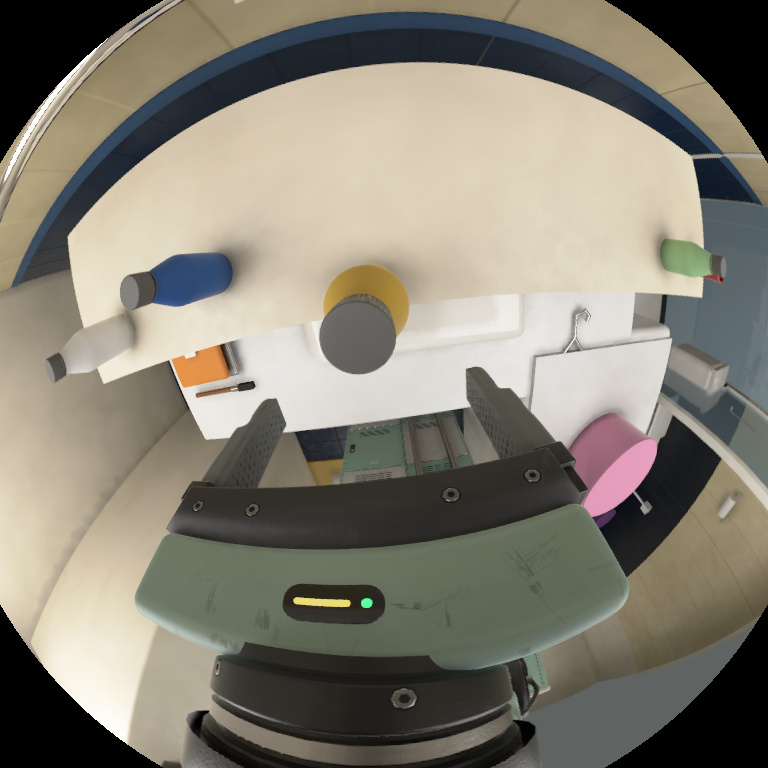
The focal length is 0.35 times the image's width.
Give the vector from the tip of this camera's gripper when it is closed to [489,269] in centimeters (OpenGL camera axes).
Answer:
(14.2, 15.5, -14.9)

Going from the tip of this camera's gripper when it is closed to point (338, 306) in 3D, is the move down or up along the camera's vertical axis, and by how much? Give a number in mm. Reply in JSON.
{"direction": "up", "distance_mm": 41}

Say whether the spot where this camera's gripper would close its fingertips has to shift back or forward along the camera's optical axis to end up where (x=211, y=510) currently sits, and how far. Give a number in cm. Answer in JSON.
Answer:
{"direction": "back", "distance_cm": 9.4}

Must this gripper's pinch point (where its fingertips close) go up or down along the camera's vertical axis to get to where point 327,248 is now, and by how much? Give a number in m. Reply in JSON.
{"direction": "up", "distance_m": 0.172}

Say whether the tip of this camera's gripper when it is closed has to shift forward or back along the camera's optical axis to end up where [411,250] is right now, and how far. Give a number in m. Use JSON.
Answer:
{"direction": "forward", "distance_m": 0.140}

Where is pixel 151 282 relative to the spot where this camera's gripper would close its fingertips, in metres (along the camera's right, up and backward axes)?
(-0.204, 0.100, -0.012)

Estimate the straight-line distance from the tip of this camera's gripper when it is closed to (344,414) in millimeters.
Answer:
738

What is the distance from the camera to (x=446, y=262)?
0.299m

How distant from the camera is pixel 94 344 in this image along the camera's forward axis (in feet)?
0.746

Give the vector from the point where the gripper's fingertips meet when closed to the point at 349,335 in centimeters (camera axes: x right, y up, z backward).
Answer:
(-0.7, 3.0, 3.7)

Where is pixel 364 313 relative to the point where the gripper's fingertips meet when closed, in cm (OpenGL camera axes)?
(-0.1, 3.8, 4.1)

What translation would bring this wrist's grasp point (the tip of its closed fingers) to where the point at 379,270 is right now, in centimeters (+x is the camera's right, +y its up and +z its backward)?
(0.5, 8.5, -1.8)

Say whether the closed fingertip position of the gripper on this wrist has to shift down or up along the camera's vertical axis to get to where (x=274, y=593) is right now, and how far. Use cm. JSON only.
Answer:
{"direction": "down", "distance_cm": 3.2}

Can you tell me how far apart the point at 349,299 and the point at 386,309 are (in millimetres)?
19

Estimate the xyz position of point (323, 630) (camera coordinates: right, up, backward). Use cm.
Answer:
(-1.0, -4.2, -3.1)

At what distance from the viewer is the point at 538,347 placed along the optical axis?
2.547 feet

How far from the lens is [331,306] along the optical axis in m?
0.157

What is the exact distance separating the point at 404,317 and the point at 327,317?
7.9cm

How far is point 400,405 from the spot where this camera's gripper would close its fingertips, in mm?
715

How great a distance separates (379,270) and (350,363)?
0.278 feet
